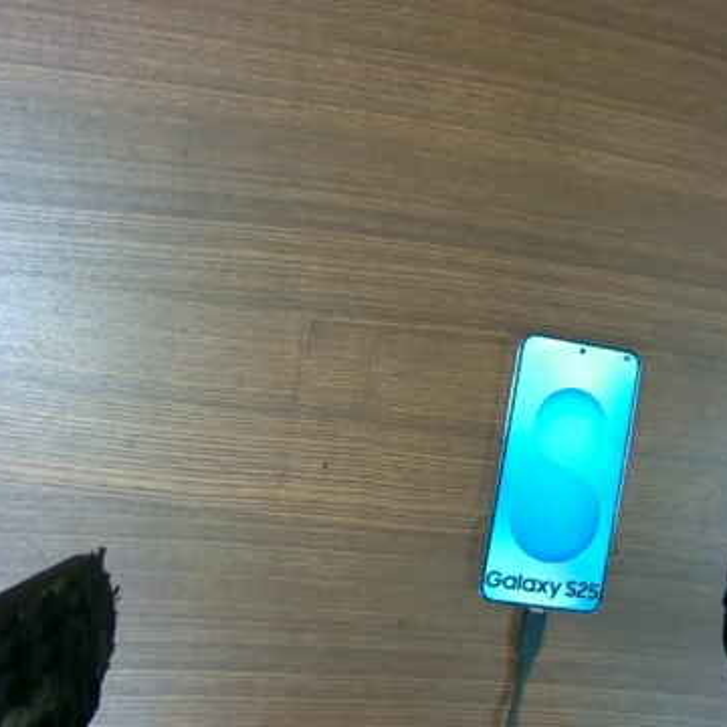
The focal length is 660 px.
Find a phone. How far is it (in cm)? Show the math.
Location: (566, 437)
Endpoints: (538, 607), (583, 342)
Span in pixels = √((583 − 538)² + (607 − 342)²) = 269 px
True span ≈ 14.5 cm
Distance = focal length × true span / span in pixels = 660 × 14.5 / 269 = 35.6 cm
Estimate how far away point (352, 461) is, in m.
0.345
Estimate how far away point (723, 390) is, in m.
0.381
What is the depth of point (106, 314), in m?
0.325
